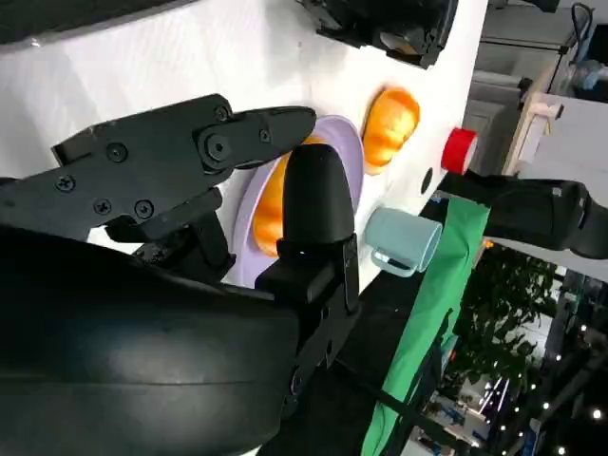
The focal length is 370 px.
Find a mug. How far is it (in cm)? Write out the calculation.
Pixel: (404, 238)
Edge pixels: (363, 231), (433, 254)
Span in the image = sqrt((433 - 363)^2 + (254 - 231)^2) = 74 px
Actual span: about 11.4 cm
Distance from the camera = focal length * actual span / span in the image = 370 * 11.4 / 74 = 57.0 cm
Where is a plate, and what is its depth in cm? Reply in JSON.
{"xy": [351, 142], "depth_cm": 37.2}
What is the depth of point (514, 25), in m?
2.231
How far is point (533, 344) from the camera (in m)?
3.769
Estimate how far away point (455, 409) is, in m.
4.167
